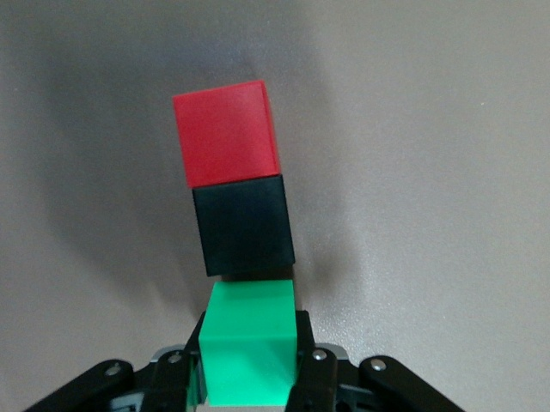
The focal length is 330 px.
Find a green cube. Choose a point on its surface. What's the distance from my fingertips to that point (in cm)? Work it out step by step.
Where the fingertips would meet: at (255, 328), depth ≈ 16.4 cm
Green cube: at (251, 354), depth ≈ 11.3 cm
Ahead = object depth − fingertip depth = 11.3 − 16.4 = -5.1 cm
Right of the fingertips ≈ 0.2 cm
Down from the fingertips ≈ -1.0 cm
Total distance = √(ahead² + right² + down²) = √((-5.1)² + 0.2² + (-1.0)²) = 5.2 cm
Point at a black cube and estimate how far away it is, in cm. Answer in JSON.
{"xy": [245, 225], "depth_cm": 12.5}
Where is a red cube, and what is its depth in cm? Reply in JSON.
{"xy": [227, 133], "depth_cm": 12.2}
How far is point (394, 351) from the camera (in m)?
0.161
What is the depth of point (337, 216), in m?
0.158
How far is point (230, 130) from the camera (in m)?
0.122
